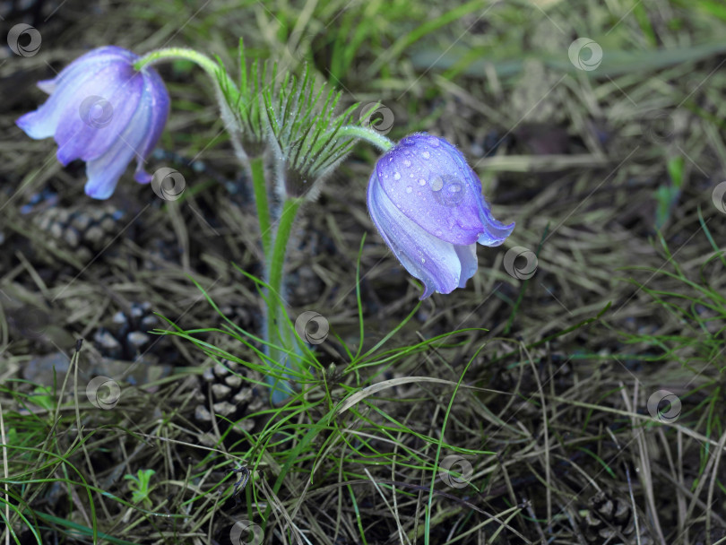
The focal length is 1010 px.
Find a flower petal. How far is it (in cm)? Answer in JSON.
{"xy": [414, 244], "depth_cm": 32.8}
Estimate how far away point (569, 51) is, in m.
0.53
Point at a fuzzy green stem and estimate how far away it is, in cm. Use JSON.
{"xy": [275, 296], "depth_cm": 36.6}
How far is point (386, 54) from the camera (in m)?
0.52
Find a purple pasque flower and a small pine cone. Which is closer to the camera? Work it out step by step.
Purple pasque flower: pixel (432, 211), depth ≈ 32.2 cm
Small pine cone: pixel (79, 229), depth ≈ 42.7 cm
Depths: 32.2 < 42.7
Answer: purple pasque flower
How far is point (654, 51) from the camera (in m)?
0.53
